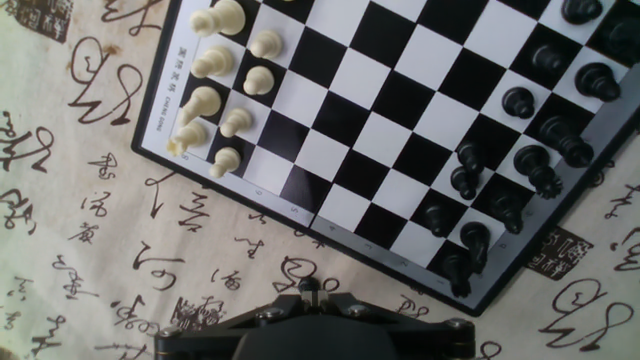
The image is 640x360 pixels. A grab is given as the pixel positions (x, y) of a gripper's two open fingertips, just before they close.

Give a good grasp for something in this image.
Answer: [[569, 55], [617, 102]]

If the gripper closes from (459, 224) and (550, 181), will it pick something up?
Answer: No

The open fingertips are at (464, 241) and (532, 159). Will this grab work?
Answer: No

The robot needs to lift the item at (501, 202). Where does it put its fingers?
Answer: [[474, 183], [534, 226]]

